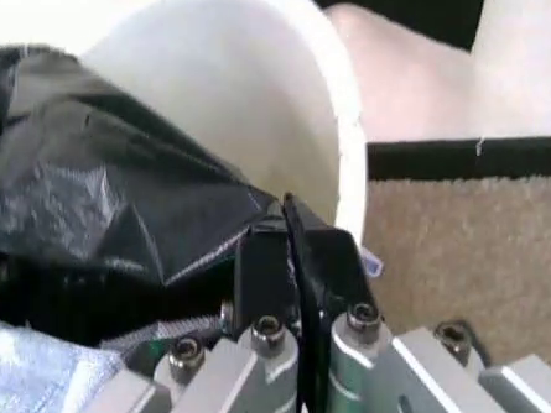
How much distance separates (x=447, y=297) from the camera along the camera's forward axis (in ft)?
1.600

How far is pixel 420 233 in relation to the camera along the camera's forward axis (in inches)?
20.81

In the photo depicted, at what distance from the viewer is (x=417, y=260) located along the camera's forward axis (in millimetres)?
516

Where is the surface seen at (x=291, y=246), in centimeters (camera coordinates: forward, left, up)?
(11.8, -0.4, -0.9)

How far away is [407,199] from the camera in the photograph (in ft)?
1.804

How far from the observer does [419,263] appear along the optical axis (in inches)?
20.23

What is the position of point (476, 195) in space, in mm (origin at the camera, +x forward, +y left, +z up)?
(520, -247, 9)

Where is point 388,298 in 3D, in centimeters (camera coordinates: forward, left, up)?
(50.4, -13.6, -8.5)

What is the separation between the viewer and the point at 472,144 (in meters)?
0.501

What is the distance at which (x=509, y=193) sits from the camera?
19.93 inches

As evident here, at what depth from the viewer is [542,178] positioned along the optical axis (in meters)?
0.502

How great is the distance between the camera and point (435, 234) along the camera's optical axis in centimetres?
52.2
